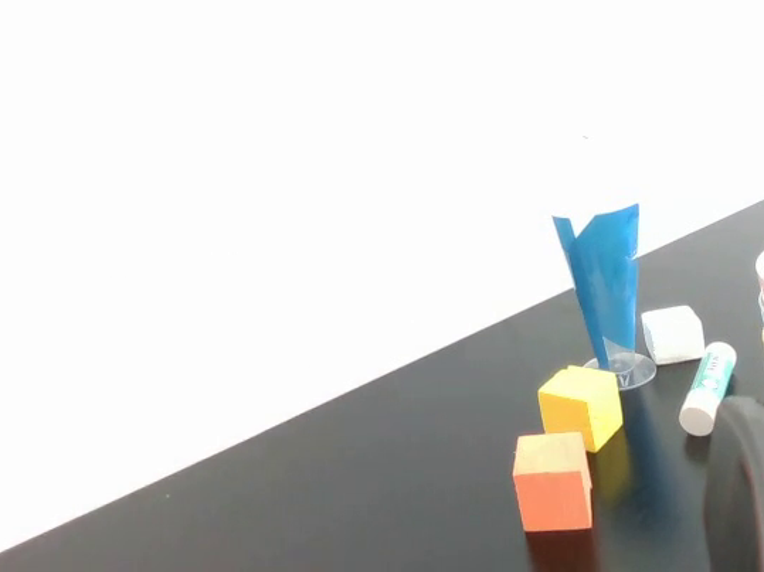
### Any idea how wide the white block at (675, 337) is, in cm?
4.1

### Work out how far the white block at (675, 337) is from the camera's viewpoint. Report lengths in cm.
62.3

